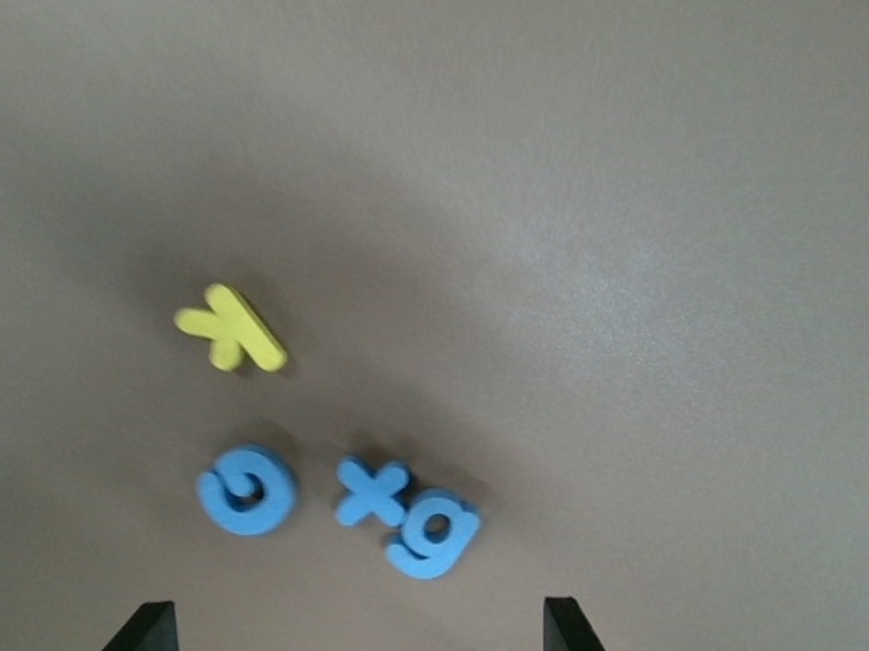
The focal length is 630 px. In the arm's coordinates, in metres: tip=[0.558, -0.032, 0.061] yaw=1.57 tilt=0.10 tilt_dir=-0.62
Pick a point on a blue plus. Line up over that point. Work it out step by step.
Blue plus: pixel (374, 492)
Spot straight below the gripper: (379, 520)
Offset right in the picture ≈ -0.001 m
Offset up in the picture ≈ 0.013 m
Picture right, in the arm's axes = (cos(yaw), sin(yaw)) = (cos(1.57), sin(1.57)) = (0.001, 1.000)
Picture up, in the arm's axes = (-sin(yaw), cos(yaw)) = (-1.000, 0.001)
Move = offset right × picture right + offset up × picture up = -0.001 × (0.001, 1.000) + 0.013 × (-1.000, 0.001) = (-0.013, -0.001) m
Goal = tip + move = (0.558, -0.032) + (-0.013, -0.001) = (0.545, -0.033) m
Distance to move = √((-0.013)² + (-0.001)²) = 0.013 m
Lined up before moving (within 0.02 m)? 0.013 < 0.02, so yes
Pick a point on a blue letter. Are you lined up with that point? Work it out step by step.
Blue letter: pixel (245, 492)
Spot straight below the gripper: (379, 520)
Offset right in the picture ≈ -0.047 m
Offset up in the picture ≈ 0.012 m
Picture right, in the arm's axes = (cos(yaw), sin(yaw)) = (cos(1.57), sin(1.57)) = (0.001, 1.000)
Picture up, in the arm's axes = (-sin(yaw), cos(yaw)) = (-1.000, 0.001)
Move = offset right × picture right + offset up × picture up = -0.047 × (0.001, 1.000) + 0.012 × (-1.000, 0.001) = (-0.012, -0.047) m
Goal = tip + move = (0.558, -0.032) + (-0.012, -0.047) = (0.546, -0.079) m
Distance to move = √((-0.012)² + (-0.047)²) = 0.049 m
Lined up (within 0.02 m)? 0.049 ≥ 0.02, so no
